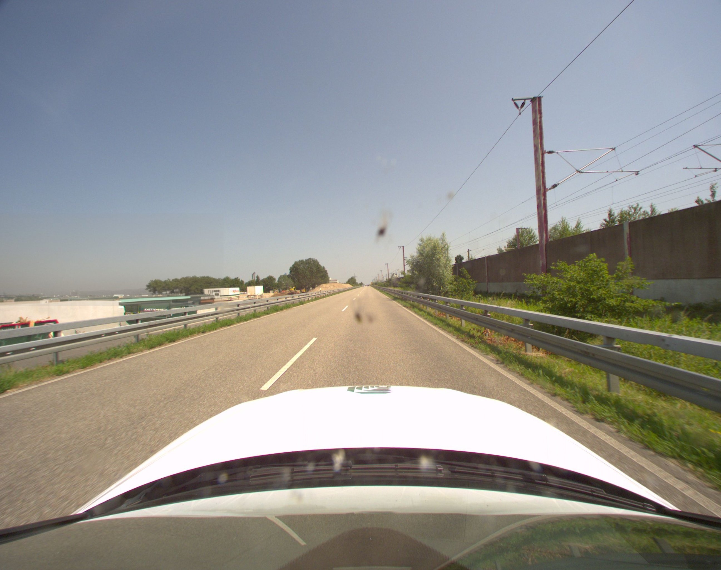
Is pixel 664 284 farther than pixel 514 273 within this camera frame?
No

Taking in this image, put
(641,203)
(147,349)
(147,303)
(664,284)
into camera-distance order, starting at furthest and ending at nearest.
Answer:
(641,203) > (147,303) > (664,284) > (147,349)

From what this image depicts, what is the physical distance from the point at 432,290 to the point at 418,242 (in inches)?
196

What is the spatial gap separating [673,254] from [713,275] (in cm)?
125

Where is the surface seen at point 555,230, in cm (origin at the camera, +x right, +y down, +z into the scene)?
(4053, -1129, 5772)

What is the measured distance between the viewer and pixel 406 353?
596cm

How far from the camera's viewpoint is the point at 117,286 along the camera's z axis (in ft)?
95.7

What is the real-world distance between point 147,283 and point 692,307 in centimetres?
4497

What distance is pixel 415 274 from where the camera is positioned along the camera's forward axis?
26847 millimetres

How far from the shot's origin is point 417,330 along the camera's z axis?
342 inches

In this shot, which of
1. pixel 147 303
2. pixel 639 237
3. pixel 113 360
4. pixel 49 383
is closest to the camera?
pixel 49 383

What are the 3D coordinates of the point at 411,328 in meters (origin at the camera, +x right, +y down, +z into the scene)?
(1.58, 1.51, 9.19)

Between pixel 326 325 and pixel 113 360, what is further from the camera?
pixel 326 325

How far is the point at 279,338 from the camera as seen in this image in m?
7.95

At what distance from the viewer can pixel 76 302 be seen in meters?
24.7

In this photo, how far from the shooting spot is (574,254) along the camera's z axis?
43.6 feet

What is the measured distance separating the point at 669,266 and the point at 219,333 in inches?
604

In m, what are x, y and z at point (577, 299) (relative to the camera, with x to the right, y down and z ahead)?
(5.82, 0.44, 7.43)

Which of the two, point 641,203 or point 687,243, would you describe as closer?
point 687,243

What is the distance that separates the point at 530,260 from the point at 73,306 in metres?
37.7

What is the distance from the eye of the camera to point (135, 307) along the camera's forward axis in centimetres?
2875

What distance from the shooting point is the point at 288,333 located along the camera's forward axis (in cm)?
859

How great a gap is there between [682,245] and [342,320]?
39.1 feet
